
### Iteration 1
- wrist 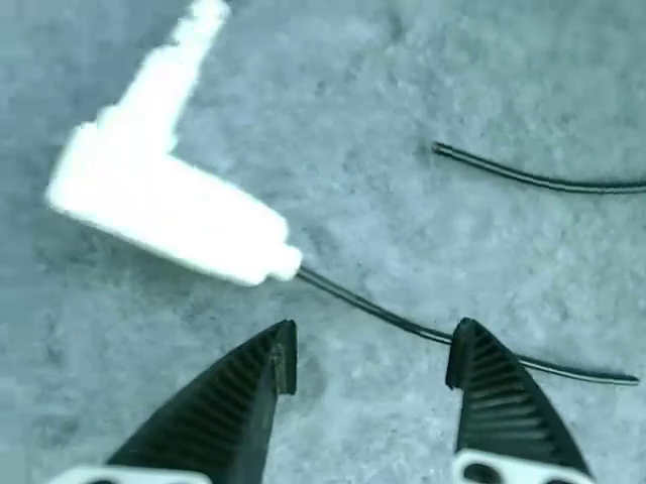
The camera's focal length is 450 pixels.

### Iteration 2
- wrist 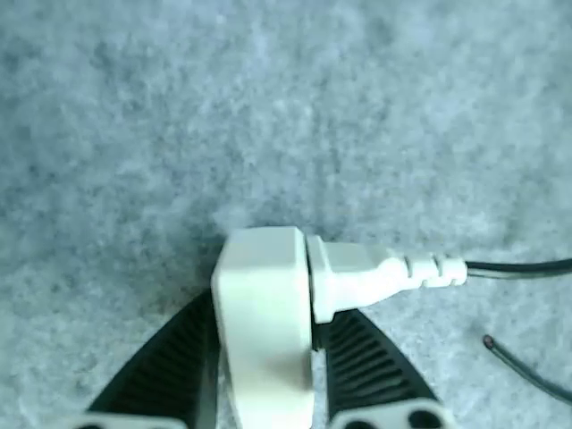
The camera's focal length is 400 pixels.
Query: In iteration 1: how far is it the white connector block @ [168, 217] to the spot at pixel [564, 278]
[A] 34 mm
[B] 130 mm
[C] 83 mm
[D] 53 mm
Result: [B]
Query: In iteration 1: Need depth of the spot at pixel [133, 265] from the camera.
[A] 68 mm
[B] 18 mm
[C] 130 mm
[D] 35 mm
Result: [C]
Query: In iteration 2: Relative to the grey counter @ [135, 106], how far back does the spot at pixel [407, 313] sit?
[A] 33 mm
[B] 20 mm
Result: [A]
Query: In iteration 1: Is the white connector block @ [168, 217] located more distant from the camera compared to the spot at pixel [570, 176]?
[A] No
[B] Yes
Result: [A]
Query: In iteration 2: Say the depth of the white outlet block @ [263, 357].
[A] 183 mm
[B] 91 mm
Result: [B]
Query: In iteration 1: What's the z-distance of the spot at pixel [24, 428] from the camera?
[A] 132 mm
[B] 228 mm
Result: [A]
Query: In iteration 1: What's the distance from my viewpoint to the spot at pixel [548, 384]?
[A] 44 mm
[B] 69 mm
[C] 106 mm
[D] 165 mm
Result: [D]
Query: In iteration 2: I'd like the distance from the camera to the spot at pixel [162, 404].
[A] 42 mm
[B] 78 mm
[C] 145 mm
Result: [B]
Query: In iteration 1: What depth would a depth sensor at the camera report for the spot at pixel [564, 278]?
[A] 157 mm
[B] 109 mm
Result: [A]
